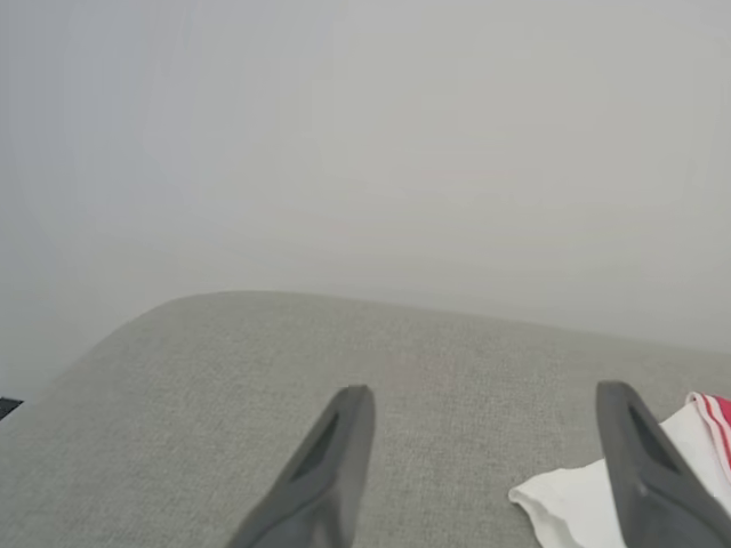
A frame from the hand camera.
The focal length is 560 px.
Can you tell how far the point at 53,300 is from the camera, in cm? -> 79.2 cm
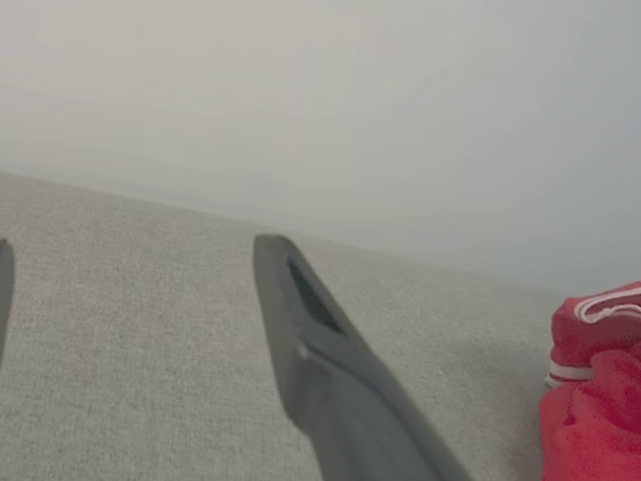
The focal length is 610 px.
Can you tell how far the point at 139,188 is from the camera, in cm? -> 68.2 cm
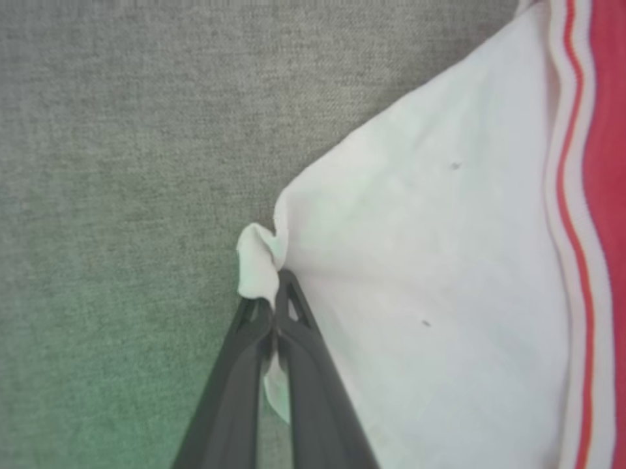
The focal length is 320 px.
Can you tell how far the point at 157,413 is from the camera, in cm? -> 8.9 cm
